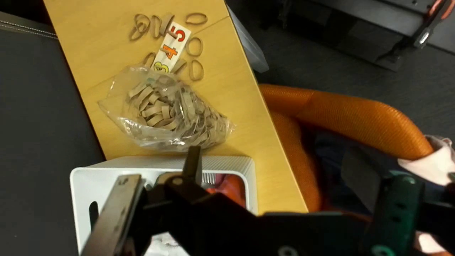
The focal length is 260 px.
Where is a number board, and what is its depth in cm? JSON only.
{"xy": [172, 46], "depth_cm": 62.2}
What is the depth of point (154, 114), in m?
0.481
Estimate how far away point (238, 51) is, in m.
0.590
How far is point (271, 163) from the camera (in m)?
0.593
